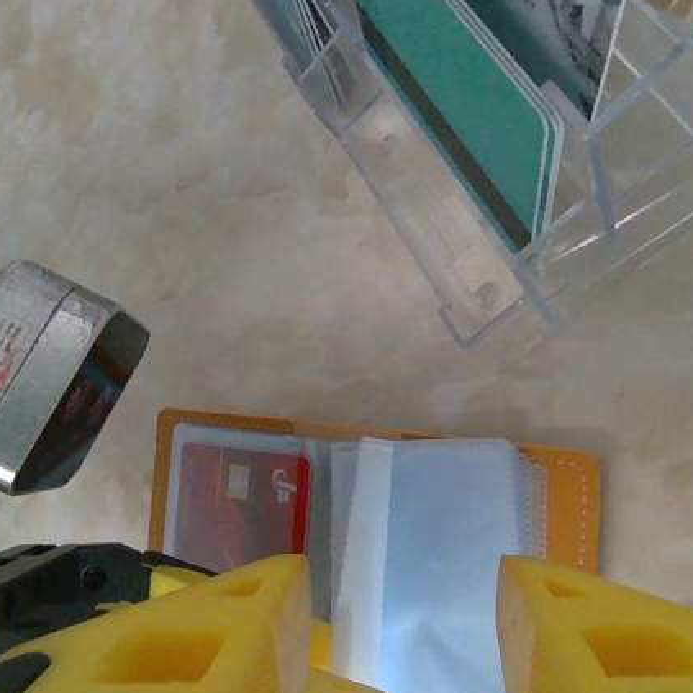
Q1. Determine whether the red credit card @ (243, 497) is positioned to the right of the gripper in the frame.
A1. no

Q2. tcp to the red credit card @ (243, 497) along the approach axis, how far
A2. Estimated 10 cm.

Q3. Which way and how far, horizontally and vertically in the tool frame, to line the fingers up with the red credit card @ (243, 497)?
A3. The gripper should go 5 cm left and 6 cm down.

